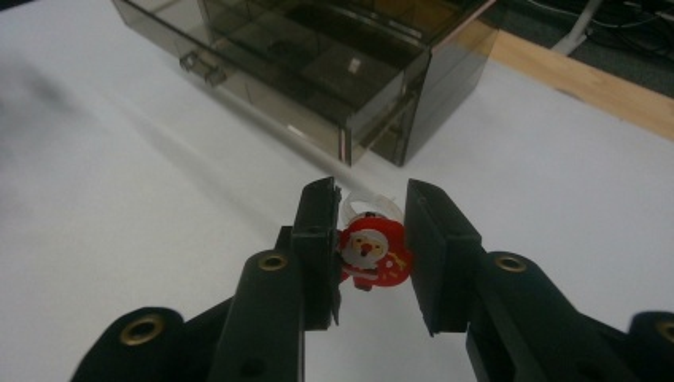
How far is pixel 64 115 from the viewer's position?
1.018ft

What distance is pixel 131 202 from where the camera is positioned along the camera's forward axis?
0.258 metres

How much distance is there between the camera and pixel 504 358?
2.50 inches

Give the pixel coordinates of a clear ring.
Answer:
(371, 253)

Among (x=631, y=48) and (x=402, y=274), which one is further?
(x=631, y=48)

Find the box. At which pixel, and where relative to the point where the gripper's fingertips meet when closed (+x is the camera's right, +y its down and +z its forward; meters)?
[318, 64], offset (-0.022, -0.101, 0.148)

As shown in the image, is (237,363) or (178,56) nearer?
(237,363)

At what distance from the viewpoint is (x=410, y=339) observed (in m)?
0.203

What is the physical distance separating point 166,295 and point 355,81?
7.50 inches

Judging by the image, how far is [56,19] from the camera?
39.9cm

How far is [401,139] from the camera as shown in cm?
25.3

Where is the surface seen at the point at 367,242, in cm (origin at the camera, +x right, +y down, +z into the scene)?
(0.9, 1.4, 9.5)

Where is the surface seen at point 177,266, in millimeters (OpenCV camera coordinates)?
(-106, 51, 229)

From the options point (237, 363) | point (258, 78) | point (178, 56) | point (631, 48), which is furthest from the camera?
point (631, 48)

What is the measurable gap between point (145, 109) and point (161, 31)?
0.107m

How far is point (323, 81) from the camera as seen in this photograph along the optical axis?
0.880ft

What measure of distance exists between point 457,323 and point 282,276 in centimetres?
4.2

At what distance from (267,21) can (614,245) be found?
0.299 meters

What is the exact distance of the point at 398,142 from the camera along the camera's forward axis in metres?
0.259
